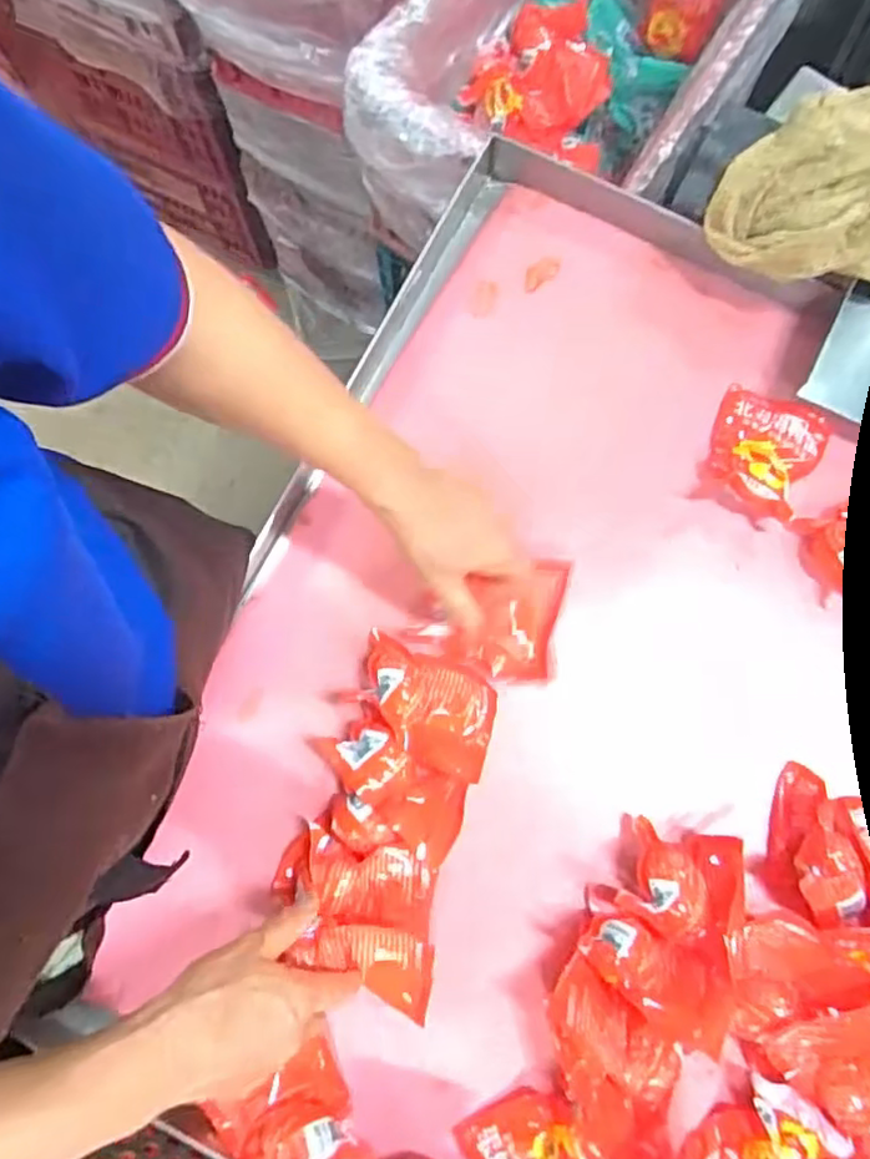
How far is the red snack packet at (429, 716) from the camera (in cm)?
58.1
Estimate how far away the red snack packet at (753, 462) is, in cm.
61.1
